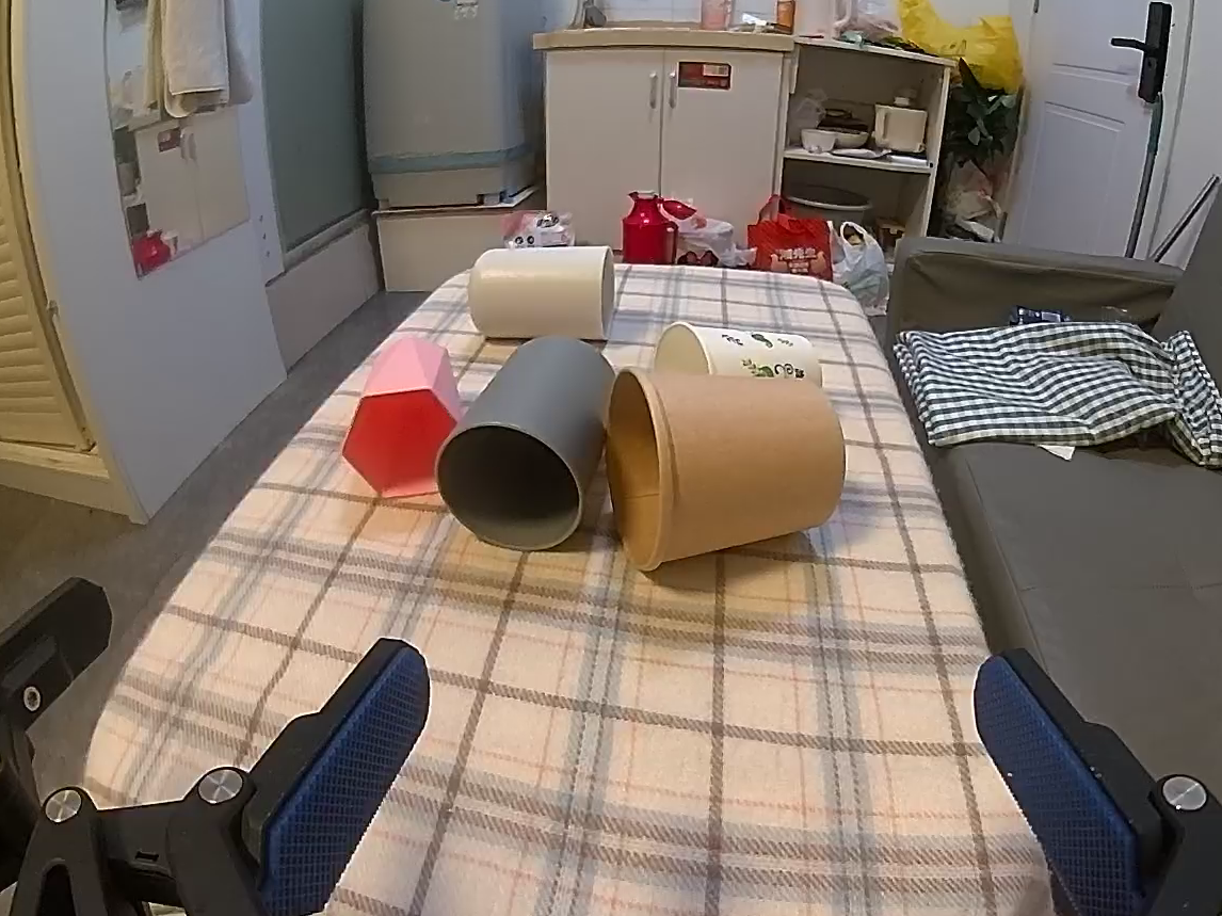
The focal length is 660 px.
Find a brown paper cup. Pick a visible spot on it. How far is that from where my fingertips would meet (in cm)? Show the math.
Where the fingertips would meet: at (710, 639), depth ≈ 12.9 cm
Brown paper cup: at (713, 461), depth ≈ 25.8 cm
Ahead = object depth − fingertip depth = 25.8 − 12.9 = 12.9 cm
Right of the fingertips ≈ 0.2 cm
Down from the fingertips ≈ -3.5 cm
Distance = √(ahead² + right² + down²) = √(12.9² + 0.2² + (-3.5)²) = 13.4 cm
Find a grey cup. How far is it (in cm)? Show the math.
Pixel: (518, 466)
Edge pixels: (492, 543), (557, 337)
Size in pixels = √((557 − 492)² + (543 − 337)²) = 216 px
True size ≈ 11.1 cm
Distance = focal length × true size ÷ size in pixels = 660 × 11.1 ÷ 216 = 33.9 cm
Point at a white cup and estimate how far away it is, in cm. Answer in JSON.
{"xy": [702, 351], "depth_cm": 34.0}
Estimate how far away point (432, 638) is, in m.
0.25
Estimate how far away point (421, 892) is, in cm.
16.3
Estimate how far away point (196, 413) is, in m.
1.11
